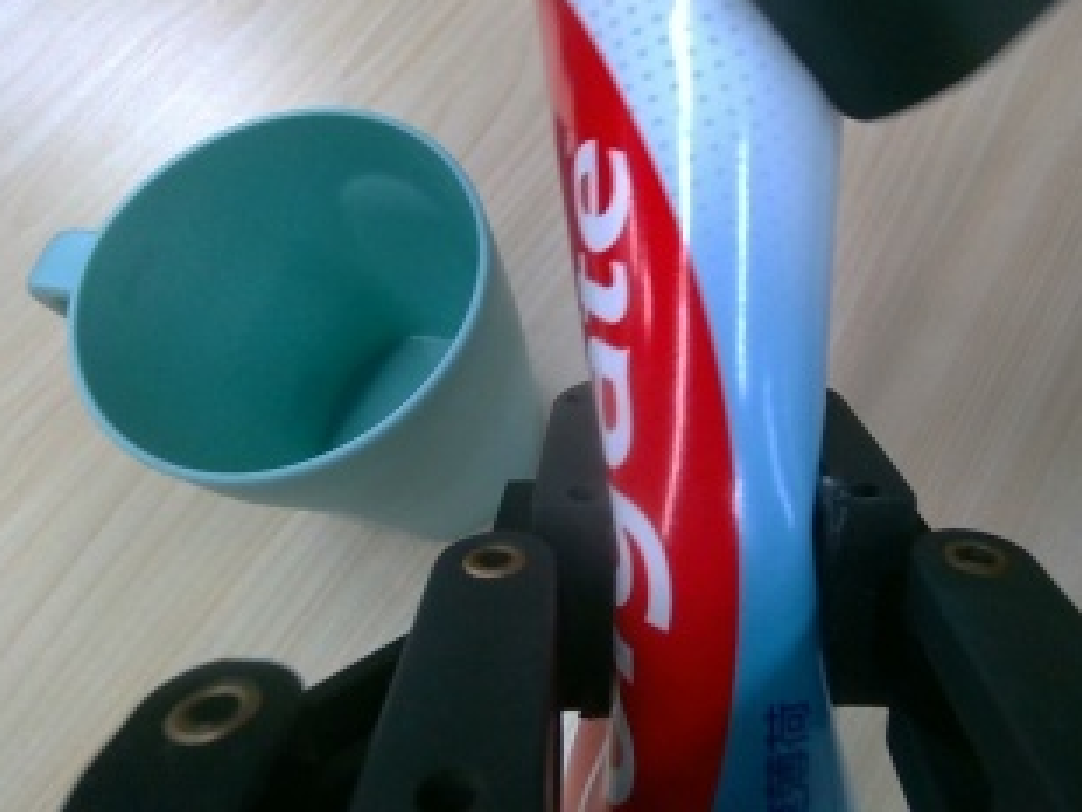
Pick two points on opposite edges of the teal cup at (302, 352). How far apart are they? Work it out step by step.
Actual size ≈ 7.9 cm
Edges: (116, 443), (497, 259)
Apparent size = √((497 - 116)² + (443 - 259)²) = 423 px
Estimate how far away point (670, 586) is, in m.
0.075
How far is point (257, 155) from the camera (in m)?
0.175
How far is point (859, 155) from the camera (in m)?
0.276
